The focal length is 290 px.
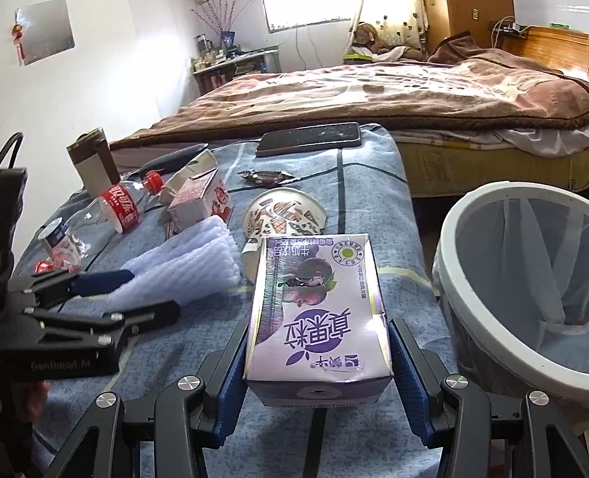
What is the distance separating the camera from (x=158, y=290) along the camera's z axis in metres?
0.191

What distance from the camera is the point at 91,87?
4.157ft

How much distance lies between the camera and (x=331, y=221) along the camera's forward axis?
0.258m

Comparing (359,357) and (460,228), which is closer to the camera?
(359,357)

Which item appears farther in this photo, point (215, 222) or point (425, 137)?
point (425, 137)

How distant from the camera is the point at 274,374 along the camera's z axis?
0.089 m

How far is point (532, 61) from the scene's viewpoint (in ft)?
3.036

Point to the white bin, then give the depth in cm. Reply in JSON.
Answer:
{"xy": [550, 281], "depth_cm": 25.7}

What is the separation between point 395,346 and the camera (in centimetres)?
9.7

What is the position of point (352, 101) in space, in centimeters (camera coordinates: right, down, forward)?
(18.3, -45.3, 87.9)

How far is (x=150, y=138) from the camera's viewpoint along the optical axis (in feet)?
2.585

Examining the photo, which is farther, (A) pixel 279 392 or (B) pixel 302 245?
(B) pixel 302 245

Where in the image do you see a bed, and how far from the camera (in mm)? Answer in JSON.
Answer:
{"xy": [397, 90], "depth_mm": 904}

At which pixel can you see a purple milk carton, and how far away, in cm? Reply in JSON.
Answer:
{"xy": [319, 309], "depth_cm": 10.7}

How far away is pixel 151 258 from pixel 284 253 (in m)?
0.149

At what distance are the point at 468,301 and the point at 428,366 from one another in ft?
0.330

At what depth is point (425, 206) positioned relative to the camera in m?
1.010

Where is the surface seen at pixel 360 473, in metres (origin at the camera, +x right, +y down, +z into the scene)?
(0.028, 0.108, 0.101)

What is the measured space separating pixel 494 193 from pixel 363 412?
9.78 inches

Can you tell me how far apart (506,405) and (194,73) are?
2.849m
